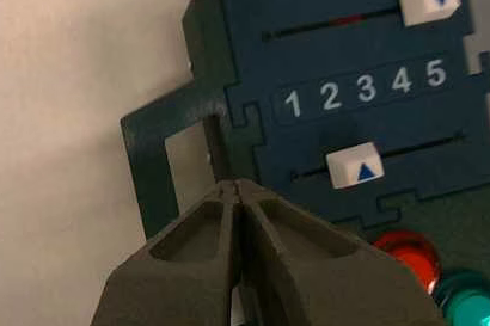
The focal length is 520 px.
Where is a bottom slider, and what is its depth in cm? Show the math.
Position in the image: (354, 165)
Opposite edges: (329, 172), (381, 158)
Size in the image = sqrt((381 - 329)^2 + (172 - 158)^2) = 54 px
Physical size: about 2.0 cm
Distance = focal length * physical size / size in the image = 520 * 2.0 / 54 = 19.3 cm
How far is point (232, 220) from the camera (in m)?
0.11
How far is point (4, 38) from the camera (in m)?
0.27
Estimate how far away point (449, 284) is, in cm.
20.9
